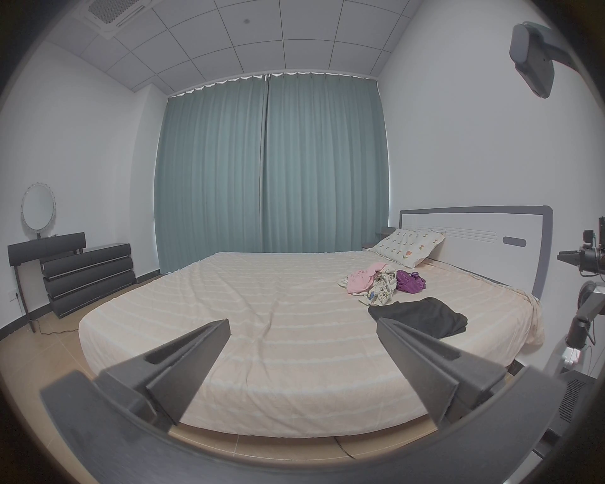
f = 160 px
**Checking: how far is point (394, 228) from point (435, 258)?
1. 49 cm 2. 168 cm 3. 111 cm 4. 74 cm**
4

**Please tell me whether point (183, 296) or point (435, 258) is farther from the camera.
1. point (435, 258) 2. point (183, 296)**
1

**Tell me how far into the scene point (394, 228) sits, measured from the camera.
1. 340 cm 2. 94 cm 3. 179 cm 4. 649 cm**
3

**In this picture, how far from the camera is point (285, 381)?
1. 17 cm 2. 9 cm 3. 29 cm**
3

**Pick the nearer of point (325, 369) and point (354, 243).
1. point (325, 369) 2. point (354, 243)**
1

